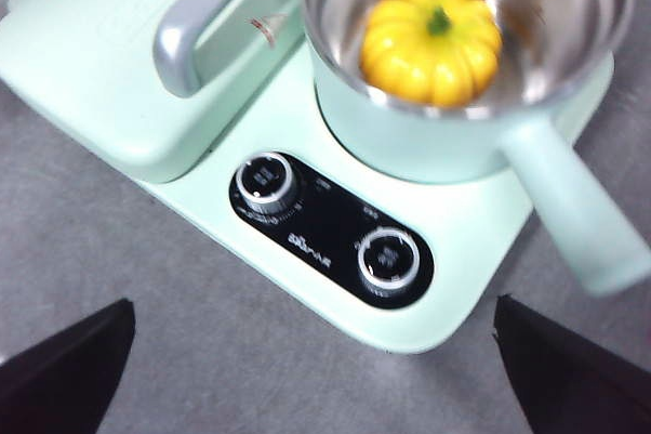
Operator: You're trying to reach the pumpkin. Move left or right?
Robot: right
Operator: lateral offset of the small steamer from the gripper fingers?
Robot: right by 4.9 centimetres
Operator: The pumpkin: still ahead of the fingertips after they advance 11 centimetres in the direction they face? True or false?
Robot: true
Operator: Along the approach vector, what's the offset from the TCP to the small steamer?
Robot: 13.1 centimetres
